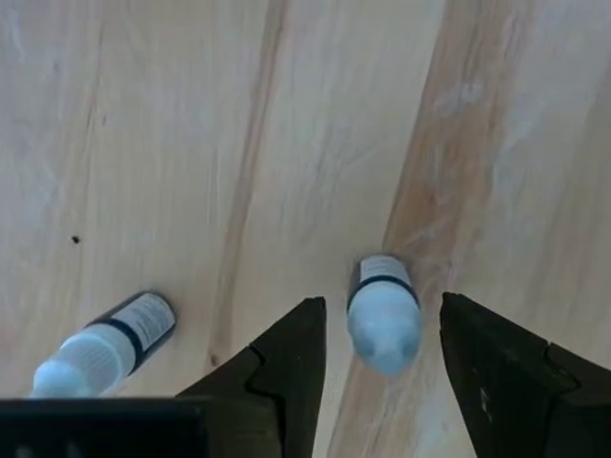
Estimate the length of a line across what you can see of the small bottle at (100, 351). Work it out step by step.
Physical size ≈ 1.7 cm
Opposite edges: (84, 328), (120, 380)
Size in the image = √((120 − 84)² + (380 − 328)²) = 63 px
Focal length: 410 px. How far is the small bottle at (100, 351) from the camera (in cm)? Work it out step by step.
Depth = focal length × physical size / size in the image = 410 × 1.7 / 63 = 11.1 cm
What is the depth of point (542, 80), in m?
0.109
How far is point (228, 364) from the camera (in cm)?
6.8
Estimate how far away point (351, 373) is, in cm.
13.1
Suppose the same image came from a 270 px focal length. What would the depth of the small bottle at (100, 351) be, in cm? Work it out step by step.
Depth = focal length × physical size / size in the image = 270 × 1.7 / 63 = 7.3 cm
